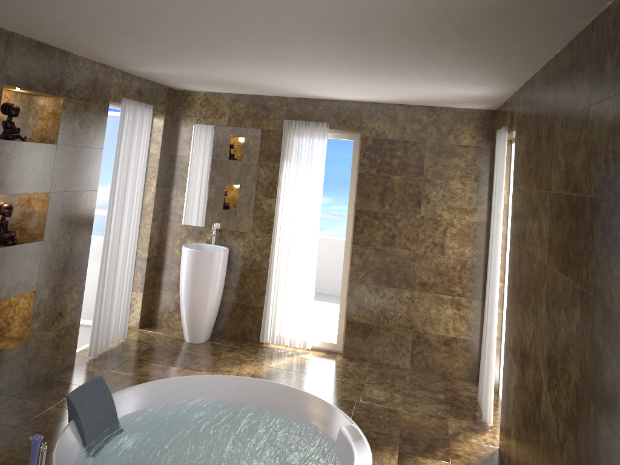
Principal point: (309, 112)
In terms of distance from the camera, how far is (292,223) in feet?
17.3

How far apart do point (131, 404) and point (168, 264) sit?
2111 millimetres

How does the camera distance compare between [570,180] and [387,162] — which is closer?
[570,180]

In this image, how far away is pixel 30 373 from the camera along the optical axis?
151 inches

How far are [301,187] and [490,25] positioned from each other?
3305mm

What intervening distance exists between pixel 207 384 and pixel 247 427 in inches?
20.6

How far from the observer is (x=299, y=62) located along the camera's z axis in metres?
3.58

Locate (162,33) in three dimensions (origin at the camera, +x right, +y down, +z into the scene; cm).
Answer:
(-88, -47, 311)

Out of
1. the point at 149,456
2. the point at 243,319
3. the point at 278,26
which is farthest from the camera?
the point at 243,319

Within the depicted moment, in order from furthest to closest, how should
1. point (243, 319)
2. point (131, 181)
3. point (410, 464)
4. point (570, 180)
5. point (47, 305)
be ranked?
1. point (243, 319)
2. point (131, 181)
3. point (47, 305)
4. point (410, 464)
5. point (570, 180)

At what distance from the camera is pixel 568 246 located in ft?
7.44

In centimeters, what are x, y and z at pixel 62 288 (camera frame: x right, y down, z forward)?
(-195, 139, 412)

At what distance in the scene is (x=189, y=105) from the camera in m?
5.70

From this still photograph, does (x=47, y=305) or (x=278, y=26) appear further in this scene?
(x=47, y=305)

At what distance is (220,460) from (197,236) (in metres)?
2.69

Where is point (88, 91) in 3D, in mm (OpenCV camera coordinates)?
(-1807, -167, 4272)

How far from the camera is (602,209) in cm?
187

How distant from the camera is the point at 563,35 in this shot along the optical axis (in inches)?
94.1

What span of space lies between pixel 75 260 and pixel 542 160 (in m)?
3.59

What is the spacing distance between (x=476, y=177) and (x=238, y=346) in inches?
111

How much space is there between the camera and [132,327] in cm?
532

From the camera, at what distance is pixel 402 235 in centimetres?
507

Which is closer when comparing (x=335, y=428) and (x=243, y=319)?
(x=335, y=428)
